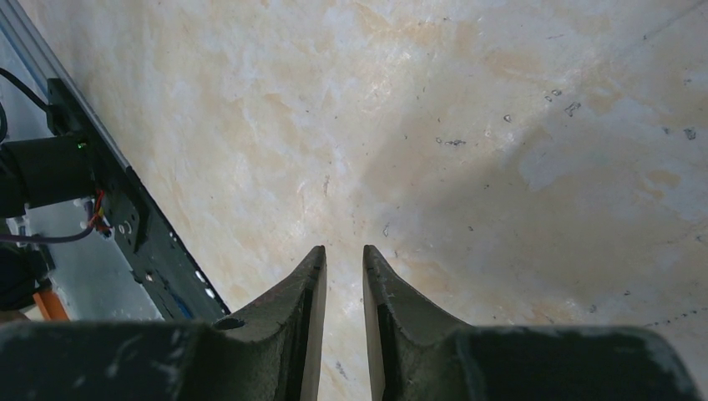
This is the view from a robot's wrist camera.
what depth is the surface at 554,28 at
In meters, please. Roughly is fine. 0.11 m
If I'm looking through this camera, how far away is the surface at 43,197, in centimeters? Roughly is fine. 32 cm
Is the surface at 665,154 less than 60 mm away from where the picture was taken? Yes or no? no
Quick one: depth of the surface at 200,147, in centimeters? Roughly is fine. 25 cm
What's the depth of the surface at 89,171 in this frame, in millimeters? 343 mm
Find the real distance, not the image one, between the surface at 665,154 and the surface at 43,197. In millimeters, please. 429 mm
